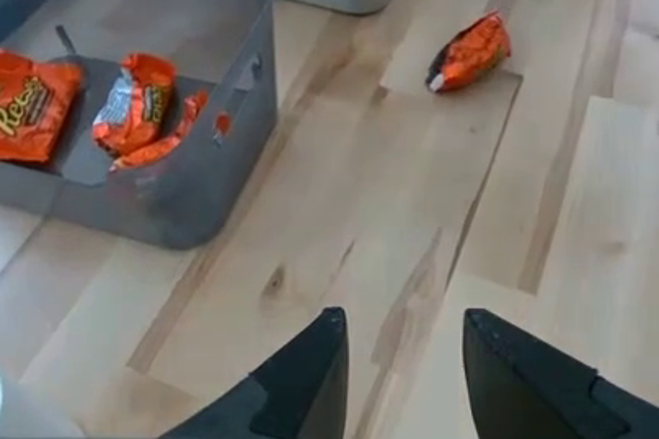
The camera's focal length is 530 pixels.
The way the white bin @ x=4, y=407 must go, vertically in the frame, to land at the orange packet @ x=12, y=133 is up.
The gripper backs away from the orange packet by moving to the right.
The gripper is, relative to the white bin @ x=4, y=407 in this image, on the right.
